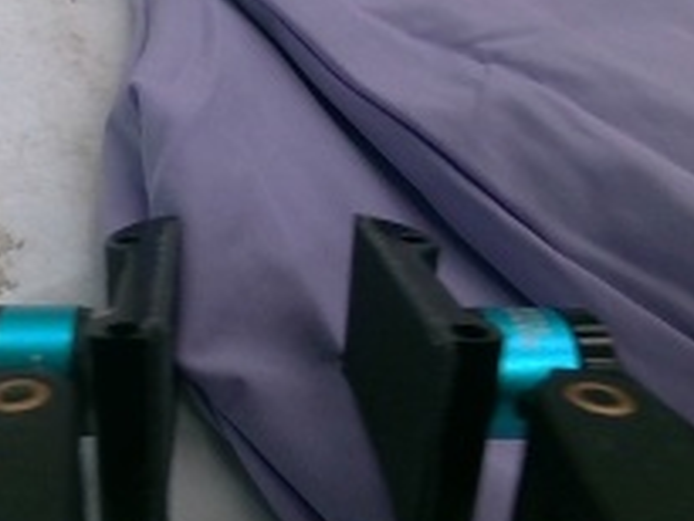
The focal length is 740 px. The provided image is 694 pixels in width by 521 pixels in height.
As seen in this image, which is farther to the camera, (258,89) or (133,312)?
(258,89)

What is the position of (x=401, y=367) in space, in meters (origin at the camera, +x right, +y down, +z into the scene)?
(0.005, 0.012, 0.082)

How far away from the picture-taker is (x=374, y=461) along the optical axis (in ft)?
0.302

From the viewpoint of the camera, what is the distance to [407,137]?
121 mm

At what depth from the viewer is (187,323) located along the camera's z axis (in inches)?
3.69

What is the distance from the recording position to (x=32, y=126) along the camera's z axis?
0.122 metres

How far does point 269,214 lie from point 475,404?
4.4 centimetres

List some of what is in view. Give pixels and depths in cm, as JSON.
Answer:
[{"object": "garment", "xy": [570, 106], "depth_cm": 13.6}]

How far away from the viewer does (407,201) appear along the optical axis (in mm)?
123

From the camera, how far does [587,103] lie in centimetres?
14.6

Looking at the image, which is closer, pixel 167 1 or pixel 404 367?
pixel 404 367

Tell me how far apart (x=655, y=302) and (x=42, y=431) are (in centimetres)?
9.3

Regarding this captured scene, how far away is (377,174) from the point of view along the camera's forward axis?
4.88 inches

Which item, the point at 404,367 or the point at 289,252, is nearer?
the point at 404,367

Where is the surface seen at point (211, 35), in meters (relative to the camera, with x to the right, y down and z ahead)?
(-0.024, -0.040, 0.129)

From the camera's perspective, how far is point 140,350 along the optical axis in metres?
0.069

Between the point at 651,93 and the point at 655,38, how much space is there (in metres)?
0.028
